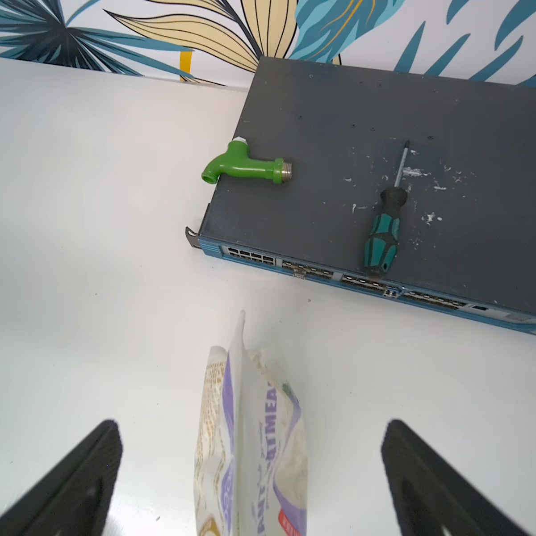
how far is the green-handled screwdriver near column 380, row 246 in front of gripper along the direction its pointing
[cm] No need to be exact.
Approx. 21 cm.
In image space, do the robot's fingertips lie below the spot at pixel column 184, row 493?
No.
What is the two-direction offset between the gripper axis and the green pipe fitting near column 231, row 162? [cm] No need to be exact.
Move 2 cm left and 3 cm up.
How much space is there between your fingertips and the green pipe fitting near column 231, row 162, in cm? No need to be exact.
Something like 31 cm.
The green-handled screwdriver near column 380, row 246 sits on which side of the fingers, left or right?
From what I can see, right.
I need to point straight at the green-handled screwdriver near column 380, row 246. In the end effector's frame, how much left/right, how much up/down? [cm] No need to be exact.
It's 13 cm right and 3 cm down.
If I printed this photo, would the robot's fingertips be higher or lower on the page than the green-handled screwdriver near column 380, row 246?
The robot's fingertips are lower in the photo.
